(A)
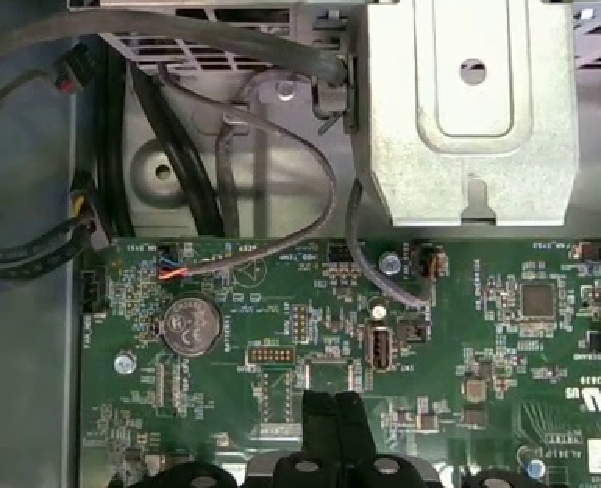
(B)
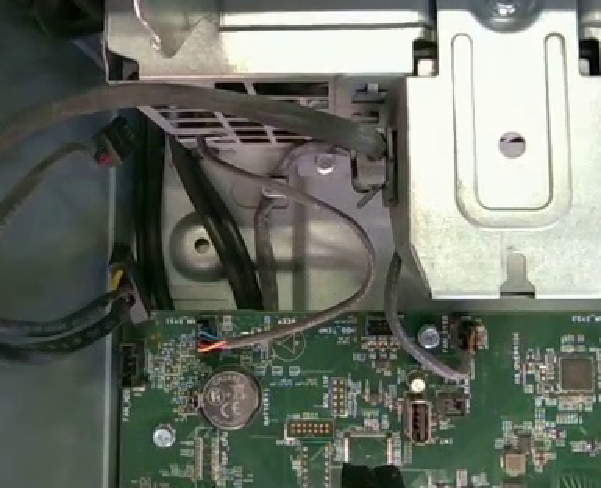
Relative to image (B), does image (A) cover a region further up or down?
Down.
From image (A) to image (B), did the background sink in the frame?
Yes.
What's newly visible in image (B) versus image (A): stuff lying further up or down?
Up.
